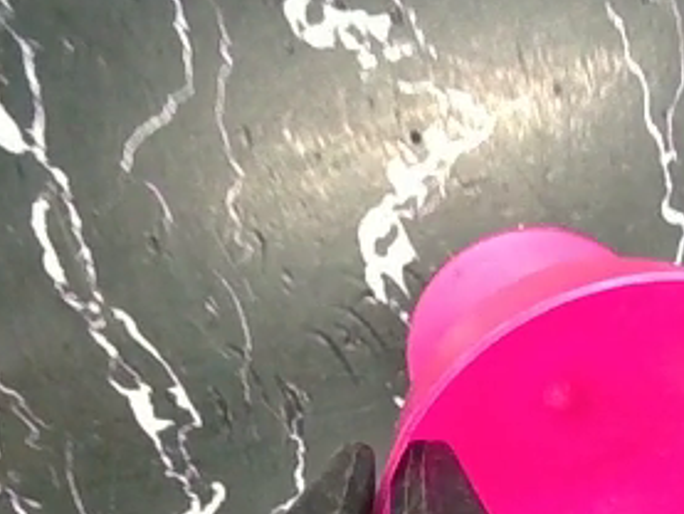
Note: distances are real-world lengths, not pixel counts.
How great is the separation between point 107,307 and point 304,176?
7.4 centimetres

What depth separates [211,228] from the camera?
307 mm

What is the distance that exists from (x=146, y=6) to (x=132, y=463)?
0.463ft

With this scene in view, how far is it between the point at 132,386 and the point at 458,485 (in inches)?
8.32

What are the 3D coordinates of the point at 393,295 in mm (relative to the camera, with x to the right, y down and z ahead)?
(16, 12, 301)

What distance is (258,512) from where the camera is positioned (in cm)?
30.9

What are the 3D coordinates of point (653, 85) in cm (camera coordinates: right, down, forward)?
(9.3, -5.1, 28.9)

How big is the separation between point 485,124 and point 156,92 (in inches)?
3.94

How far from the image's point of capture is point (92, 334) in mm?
313

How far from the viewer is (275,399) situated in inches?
12.09

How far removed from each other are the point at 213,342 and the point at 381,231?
63 millimetres

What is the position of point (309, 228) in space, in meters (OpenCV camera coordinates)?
(-0.009, -0.008, 0.303)

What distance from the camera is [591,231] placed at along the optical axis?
29.4 cm

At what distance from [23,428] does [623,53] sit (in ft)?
0.723

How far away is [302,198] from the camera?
0.995ft

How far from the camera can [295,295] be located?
0.305 metres

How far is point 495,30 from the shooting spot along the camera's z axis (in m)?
0.294

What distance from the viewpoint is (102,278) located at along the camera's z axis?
31.2 centimetres
